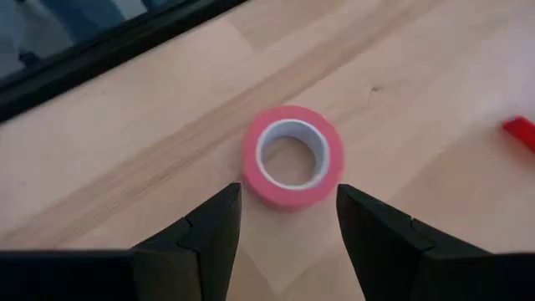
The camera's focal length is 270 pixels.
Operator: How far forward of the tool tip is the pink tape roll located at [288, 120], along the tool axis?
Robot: 5.7 cm.
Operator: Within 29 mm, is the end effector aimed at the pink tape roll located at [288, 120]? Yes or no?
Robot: Yes.
